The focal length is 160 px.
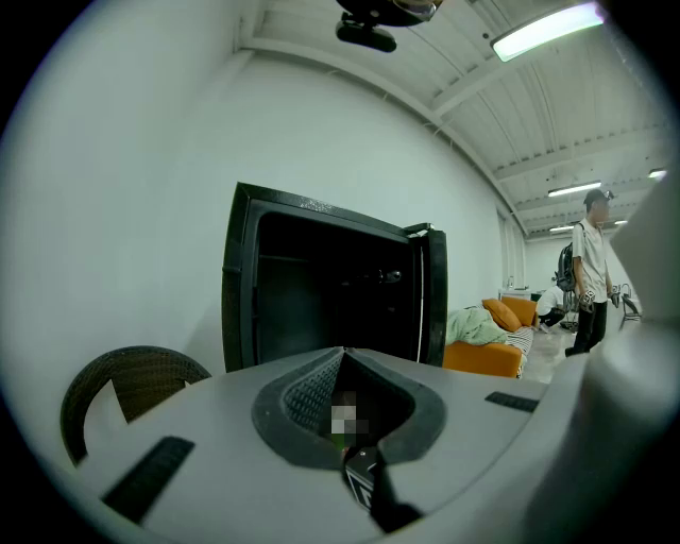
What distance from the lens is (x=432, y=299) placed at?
0.31m

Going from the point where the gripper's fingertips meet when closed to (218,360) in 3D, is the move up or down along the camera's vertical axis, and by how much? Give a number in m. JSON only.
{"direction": "down", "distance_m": 0.372}

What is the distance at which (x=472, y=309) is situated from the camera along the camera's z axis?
0.98 meters

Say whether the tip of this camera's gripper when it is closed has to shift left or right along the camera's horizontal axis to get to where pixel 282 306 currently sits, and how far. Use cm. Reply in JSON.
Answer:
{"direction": "left", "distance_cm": 20.1}

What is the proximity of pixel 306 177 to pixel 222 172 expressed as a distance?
0.43m

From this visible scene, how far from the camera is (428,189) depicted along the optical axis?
121.5cm

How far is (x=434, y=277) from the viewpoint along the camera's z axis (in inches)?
12.48

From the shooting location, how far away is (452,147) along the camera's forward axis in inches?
60.91

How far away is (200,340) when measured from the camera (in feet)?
1.80

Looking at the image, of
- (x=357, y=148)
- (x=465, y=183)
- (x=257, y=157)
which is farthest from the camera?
(x=465, y=183)

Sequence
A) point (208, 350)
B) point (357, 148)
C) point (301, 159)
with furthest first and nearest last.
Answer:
point (357, 148) → point (301, 159) → point (208, 350)

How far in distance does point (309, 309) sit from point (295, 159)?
78.6 centimetres

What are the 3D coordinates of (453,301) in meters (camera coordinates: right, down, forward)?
(1.022, 0.295, 1.312)

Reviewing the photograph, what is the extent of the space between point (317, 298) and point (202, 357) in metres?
0.64

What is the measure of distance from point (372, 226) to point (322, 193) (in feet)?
2.13

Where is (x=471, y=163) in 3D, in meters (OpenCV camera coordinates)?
(1.890, -1.576, 1.736)

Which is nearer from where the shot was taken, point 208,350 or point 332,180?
point 208,350

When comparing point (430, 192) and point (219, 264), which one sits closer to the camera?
point (219, 264)

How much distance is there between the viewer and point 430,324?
309mm

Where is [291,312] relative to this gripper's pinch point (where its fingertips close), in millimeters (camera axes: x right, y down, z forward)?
(-174, 87, 386)

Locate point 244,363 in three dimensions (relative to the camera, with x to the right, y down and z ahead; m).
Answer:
(-0.122, 0.118, 0.165)

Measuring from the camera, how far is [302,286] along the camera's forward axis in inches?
20.42

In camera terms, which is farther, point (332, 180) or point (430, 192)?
point (430, 192)

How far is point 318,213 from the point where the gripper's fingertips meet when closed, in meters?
0.19

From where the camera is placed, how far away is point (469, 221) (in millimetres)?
1527

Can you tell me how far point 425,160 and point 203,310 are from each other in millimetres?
1953
